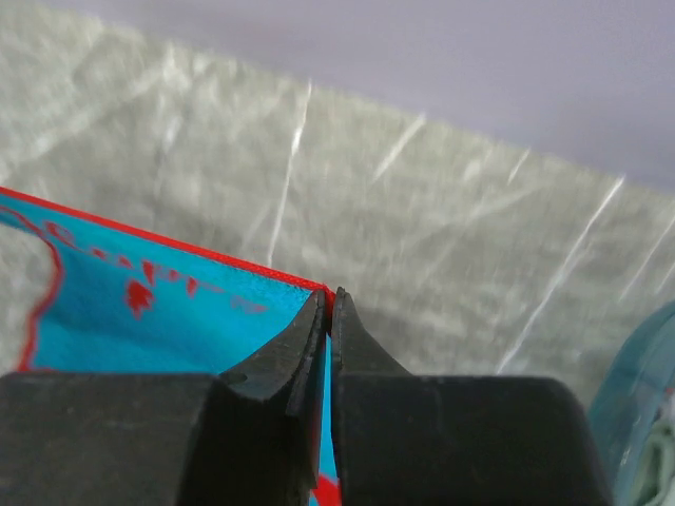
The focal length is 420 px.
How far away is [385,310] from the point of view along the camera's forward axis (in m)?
0.29

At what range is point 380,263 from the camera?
29.8cm

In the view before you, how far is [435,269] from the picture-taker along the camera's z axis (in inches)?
11.61

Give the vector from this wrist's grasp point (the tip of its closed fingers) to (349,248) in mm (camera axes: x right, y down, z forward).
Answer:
(8, -20, 152)

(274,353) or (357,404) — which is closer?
(357,404)

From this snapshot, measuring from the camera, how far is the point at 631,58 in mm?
205

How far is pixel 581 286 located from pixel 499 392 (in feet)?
0.97

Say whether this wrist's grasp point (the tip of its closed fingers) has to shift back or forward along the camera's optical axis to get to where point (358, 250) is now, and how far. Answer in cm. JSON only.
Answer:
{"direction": "forward", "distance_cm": 15.1}

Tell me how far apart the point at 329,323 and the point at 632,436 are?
0.575ft

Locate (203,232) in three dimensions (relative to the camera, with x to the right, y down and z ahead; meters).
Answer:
(-0.107, -0.014, 0.310)

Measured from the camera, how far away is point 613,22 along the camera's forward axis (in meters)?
0.19

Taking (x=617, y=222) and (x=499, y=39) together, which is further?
(x=617, y=222)

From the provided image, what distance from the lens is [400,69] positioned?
0.27 metres

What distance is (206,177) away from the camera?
0.32 meters

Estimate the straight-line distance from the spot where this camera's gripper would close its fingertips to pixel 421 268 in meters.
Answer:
0.16

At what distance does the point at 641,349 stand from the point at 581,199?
0.410 ft

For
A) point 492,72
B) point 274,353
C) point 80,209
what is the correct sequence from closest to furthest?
point 274,353 → point 492,72 → point 80,209

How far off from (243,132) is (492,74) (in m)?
0.18

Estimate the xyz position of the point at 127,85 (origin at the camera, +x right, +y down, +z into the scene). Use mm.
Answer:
(-178, -134, 335)

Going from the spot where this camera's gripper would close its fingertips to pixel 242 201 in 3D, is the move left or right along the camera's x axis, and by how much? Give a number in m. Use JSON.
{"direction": "left", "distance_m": 0.073}

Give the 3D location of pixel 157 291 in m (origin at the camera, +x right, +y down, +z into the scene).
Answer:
(-0.138, 0.030, 0.304)

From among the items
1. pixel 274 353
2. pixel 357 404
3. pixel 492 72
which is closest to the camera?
pixel 357 404

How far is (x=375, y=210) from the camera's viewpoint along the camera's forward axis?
30.5 cm

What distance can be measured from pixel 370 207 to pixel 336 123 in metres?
0.07

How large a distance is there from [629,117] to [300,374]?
26.4cm

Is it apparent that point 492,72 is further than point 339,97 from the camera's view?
No

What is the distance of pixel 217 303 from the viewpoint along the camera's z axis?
0.30 meters
